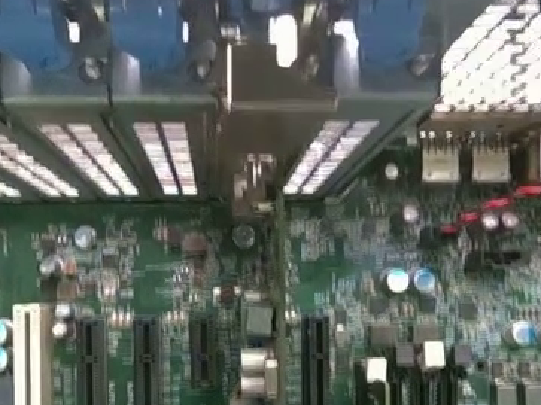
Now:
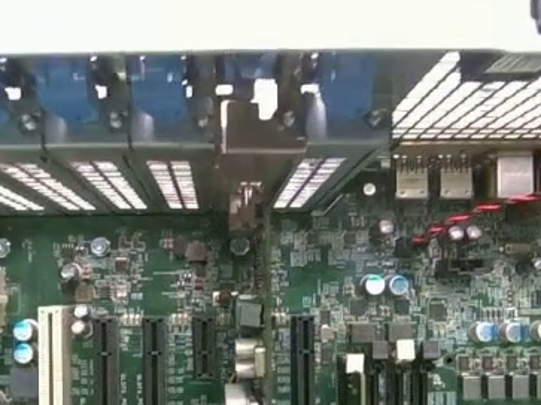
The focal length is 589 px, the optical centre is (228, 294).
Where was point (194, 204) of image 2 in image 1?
[192, 189]
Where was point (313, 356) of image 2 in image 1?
[328, 362]
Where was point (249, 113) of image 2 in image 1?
[263, 55]
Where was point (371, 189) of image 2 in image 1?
[394, 172]
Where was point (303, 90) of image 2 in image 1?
[330, 31]
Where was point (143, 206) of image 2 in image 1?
[134, 191]
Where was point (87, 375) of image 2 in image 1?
[70, 384]
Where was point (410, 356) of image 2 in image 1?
[439, 361]
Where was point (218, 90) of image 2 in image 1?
[222, 31]
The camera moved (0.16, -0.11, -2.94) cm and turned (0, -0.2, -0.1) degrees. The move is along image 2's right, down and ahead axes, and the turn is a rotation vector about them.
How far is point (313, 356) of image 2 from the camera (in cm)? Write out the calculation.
In image 1: (328, 362)
Lens distortion: small
Without the rotation = (328, 362) rotated by (0, 0.2, 0.1) degrees = (330, 362)
Parallax in x = 330 - 313 = 17 px
Pixels from centre = 330 - 228 = 102 px
Depth = (focal length * move right - pixels from centre * move ahead) / parallax = (589 * 0.16 - 102 * (-2.94)) / 17 = (94.24 - (-299.88)) / 17 = 394.12 / 17 = 23.2 cm
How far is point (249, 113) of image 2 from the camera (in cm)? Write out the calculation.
In image 1: (263, 55)
Lens distortion: small
Without the rotation = (263, 55) rotated by (0, 0.2, 0.1) degrees = (265, 55)
Parallax in y = 55 - 113 = -58 px
Pixels from centre = 55 - 294 = -239 px
Depth = (focal length * move down - pixels from centre * move ahead) / parallax = (589 * (-0.11) - (-239) * (-2.94)) / (-58) = (-64.79 - 702.66) / (-58) = -767.45 / (-58) = 13.2 cm
